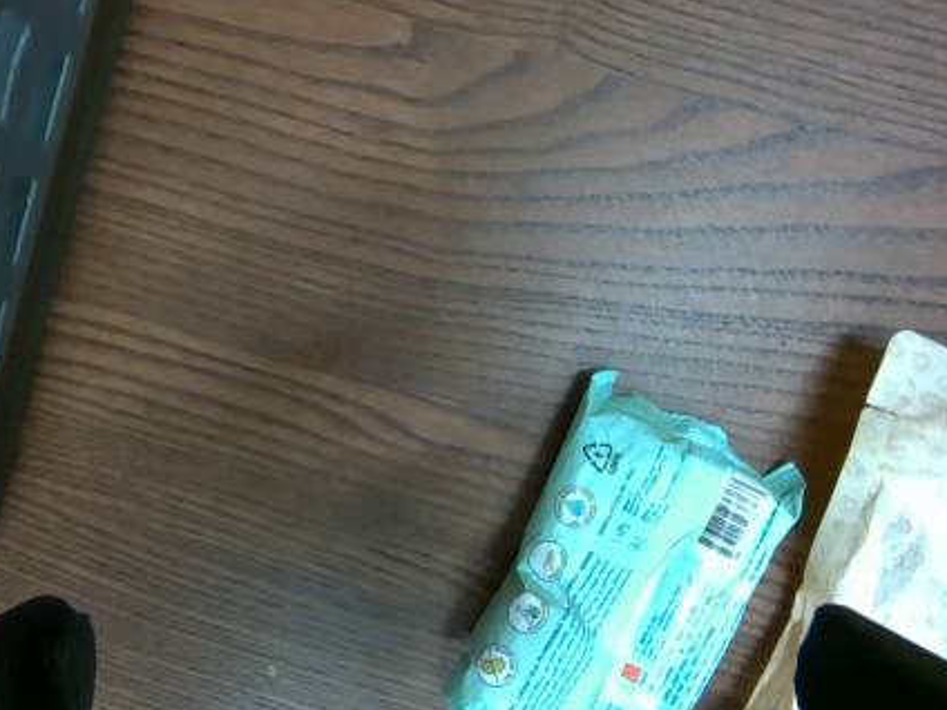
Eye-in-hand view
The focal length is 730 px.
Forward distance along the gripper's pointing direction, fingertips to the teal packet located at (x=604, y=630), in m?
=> ~0.100 metres
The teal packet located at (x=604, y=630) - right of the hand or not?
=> yes
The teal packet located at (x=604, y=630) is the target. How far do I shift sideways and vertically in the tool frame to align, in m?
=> 0.053 metres right and 0.098 metres down
